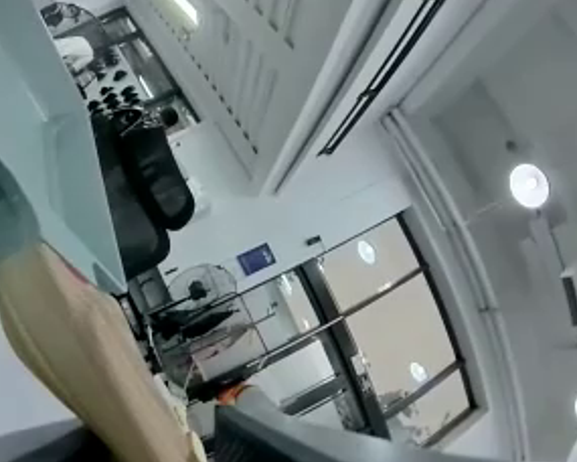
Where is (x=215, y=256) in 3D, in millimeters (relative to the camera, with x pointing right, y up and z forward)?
(-876, -307, 3714)

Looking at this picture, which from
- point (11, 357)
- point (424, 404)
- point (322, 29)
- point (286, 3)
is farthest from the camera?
point (424, 404)

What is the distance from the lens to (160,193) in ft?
2.891

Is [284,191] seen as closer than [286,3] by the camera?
No

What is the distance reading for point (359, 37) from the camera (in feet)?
6.158

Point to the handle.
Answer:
[124,420]

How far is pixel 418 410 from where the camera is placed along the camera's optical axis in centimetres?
442.6

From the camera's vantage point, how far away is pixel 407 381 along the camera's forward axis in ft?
14.589

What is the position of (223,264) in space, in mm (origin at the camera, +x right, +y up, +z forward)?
(-775, -407, 3720)

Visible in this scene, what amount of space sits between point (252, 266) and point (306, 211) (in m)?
1.048

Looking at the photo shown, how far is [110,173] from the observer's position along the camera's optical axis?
0.742 meters

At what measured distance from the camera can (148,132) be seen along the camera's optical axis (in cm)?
75.3

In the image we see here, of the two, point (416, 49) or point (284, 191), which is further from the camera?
point (284, 191)

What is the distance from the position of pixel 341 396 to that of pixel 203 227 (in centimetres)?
292.6

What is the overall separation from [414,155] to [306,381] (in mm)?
3423

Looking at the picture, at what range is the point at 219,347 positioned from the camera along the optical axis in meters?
3.363

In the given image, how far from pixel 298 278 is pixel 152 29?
4450 mm

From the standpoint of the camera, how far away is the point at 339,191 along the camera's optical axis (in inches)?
174.92
